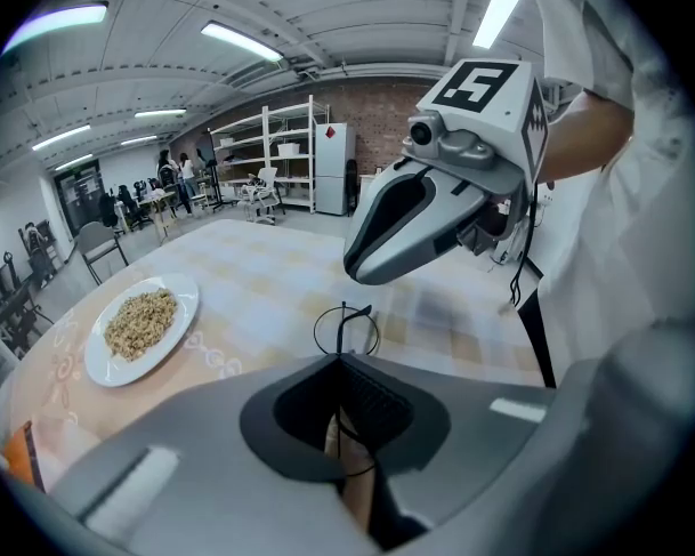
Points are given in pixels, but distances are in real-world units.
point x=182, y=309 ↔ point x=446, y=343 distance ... 257 mm
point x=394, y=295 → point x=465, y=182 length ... 129 mm
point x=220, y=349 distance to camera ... 115 mm
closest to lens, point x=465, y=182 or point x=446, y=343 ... Point x=465, y=182
